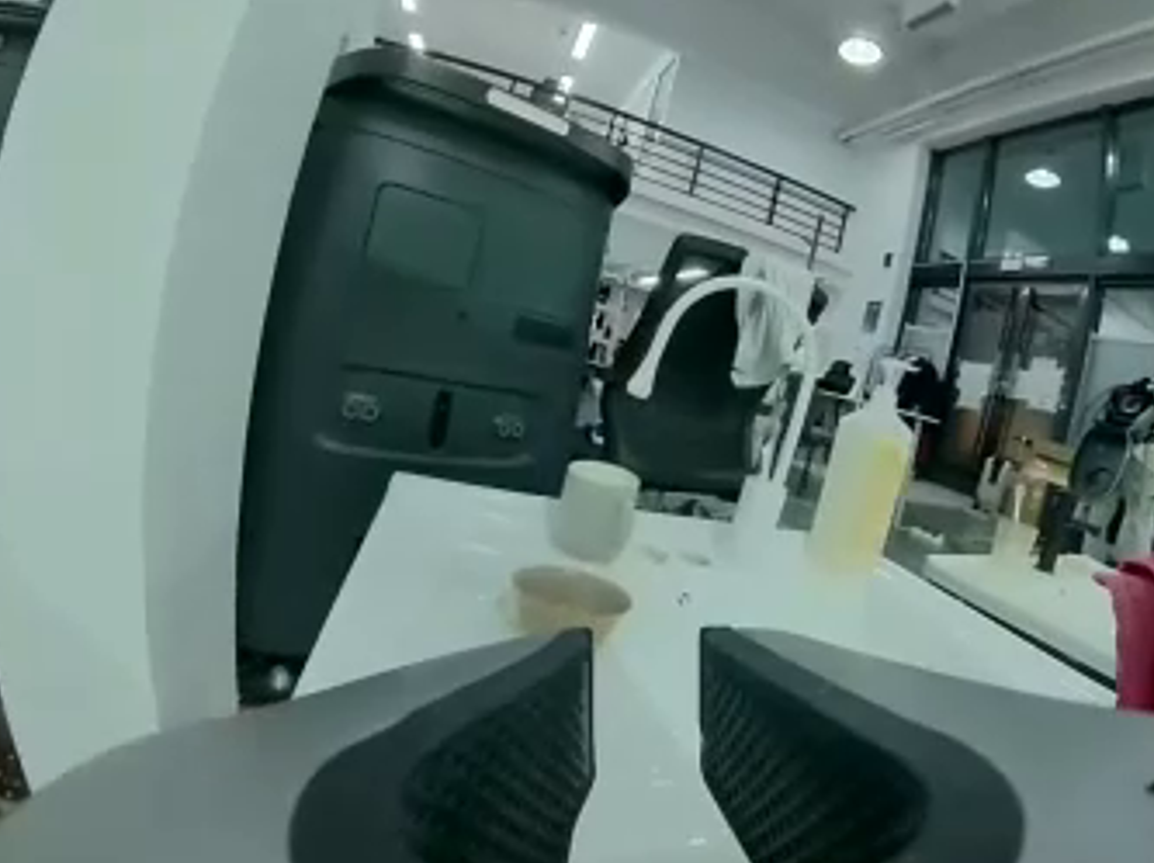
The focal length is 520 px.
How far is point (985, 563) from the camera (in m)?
0.922
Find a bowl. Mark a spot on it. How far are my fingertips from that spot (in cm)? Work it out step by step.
Where the fingertips would meet: pixel (677, 623), depth ≈ 11.0 cm
Bowl: pixel (566, 601), depth ≈ 46.9 cm
Ahead = object depth − fingertip depth = 46.9 − 11.0 = 35.9 cm
Right of the fingertips ≈ -7.9 cm
Down from the fingertips ≈ 15.3 cm
Straight-line distance = √(ahead² + right² + down²) = √(35.9² + (-7.9)² + 15.3²) = 39.8 cm
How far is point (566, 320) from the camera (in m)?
0.881
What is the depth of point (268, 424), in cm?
63.9
